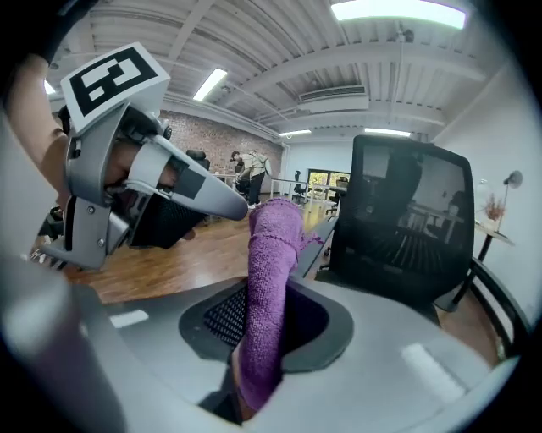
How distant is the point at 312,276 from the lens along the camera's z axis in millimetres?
978

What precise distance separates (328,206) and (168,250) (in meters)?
4.622

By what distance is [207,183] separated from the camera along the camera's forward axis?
0.088 meters

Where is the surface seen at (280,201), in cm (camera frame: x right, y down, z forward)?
(1.1, -1.0, 11.1)

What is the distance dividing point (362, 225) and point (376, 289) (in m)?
0.229

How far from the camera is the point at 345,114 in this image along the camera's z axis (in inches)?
96.05

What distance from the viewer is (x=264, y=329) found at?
0.063 m

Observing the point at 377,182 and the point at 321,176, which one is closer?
the point at 377,182

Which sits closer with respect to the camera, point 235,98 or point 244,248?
point 244,248

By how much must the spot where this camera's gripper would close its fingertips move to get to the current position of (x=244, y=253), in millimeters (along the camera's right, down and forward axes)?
(-229, 352, 1142)

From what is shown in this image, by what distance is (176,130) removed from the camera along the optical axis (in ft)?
8.185

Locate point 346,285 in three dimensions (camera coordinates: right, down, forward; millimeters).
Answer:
(259, 237, 347)

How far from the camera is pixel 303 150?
4.678m

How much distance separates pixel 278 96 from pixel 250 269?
3995mm

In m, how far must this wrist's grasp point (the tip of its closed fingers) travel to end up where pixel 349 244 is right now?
0.356

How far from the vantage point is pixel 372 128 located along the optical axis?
7.533 ft

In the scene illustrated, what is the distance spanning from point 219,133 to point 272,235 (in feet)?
14.357

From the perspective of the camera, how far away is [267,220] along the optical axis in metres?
0.101

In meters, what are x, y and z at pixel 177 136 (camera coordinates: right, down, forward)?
(-2.295, -1.959, 2.565)

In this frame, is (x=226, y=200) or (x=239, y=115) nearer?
(x=226, y=200)

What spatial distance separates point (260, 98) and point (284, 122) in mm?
1177

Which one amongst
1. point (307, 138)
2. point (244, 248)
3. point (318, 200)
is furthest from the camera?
point (318, 200)

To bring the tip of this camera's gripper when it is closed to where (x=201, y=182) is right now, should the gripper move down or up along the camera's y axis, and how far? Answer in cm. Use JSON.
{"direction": "up", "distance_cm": 7.5}

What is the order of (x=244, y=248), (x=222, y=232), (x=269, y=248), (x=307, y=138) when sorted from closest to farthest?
(x=269, y=248) → (x=244, y=248) → (x=222, y=232) → (x=307, y=138)

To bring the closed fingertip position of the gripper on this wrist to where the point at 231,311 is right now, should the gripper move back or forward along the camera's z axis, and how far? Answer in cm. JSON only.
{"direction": "back", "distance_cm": 3.6}

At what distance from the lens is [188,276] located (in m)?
0.839

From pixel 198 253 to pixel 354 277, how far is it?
1.261 metres
